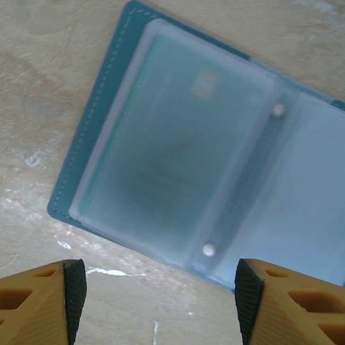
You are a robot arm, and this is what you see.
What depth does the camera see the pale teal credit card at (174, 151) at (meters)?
0.127 meters
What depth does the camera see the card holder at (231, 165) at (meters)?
0.128 meters
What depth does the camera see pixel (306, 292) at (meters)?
0.072 meters
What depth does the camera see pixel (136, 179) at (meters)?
0.129 meters
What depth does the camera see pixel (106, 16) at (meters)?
0.123 meters
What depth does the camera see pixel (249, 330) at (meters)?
0.083 meters
